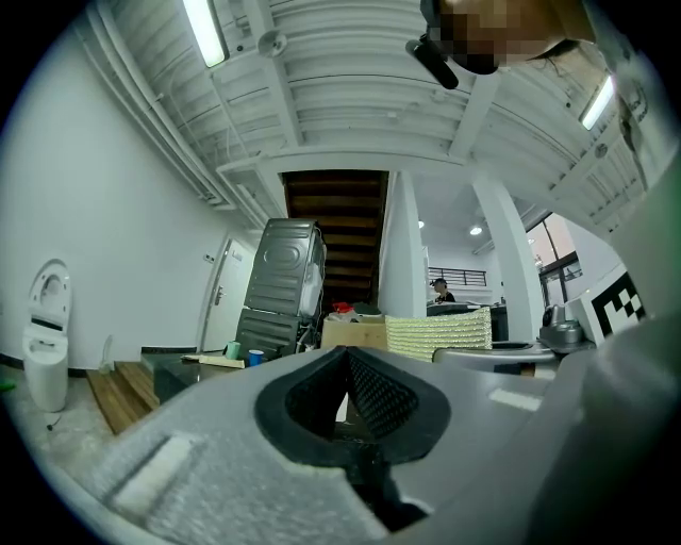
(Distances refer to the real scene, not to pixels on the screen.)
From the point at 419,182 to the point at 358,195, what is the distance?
789 millimetres

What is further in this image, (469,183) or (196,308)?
(196,308)

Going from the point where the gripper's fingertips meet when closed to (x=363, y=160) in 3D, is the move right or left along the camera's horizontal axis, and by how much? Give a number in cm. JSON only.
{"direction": "right", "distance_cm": 19.3}

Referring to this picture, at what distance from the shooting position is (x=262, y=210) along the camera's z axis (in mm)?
2260

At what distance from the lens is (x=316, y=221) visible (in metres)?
1.40

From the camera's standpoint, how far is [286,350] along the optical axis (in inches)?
40.15

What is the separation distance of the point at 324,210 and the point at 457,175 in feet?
5.33

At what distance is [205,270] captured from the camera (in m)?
2.06

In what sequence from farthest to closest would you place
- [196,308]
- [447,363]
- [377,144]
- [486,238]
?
[486,238] → [196,308] → [377,144] → [447,363]

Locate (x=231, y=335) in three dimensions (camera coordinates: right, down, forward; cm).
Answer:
(-211.7, 129.1, 256.3)

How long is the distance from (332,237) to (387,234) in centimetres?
78.4

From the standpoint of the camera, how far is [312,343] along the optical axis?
1.29 metres

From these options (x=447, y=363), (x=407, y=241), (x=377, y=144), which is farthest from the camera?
(x=377, y=144)

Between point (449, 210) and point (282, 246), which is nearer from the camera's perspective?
point (282, 246)

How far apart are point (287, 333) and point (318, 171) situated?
1.80m

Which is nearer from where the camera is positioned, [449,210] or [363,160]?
[363,160]

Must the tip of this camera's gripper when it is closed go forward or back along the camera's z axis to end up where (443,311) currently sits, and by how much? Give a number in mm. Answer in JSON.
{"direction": "forward", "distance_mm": 951}

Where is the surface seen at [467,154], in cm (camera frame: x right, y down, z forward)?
(128.6, -117.0, 120.1)

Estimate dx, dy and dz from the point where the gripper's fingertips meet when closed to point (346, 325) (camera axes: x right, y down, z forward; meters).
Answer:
(0.010, 0.242, 0.691)

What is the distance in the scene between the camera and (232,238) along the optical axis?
259.5cm

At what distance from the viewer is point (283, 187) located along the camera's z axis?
1813 mm

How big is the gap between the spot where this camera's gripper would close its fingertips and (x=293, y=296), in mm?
1117

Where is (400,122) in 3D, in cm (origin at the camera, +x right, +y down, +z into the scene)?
(55.2, -139.2, 117.8)

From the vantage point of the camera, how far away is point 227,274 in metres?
2.51

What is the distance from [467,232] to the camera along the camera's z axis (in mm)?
2466

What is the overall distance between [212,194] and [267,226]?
4.844 feet

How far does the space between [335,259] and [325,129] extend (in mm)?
1681
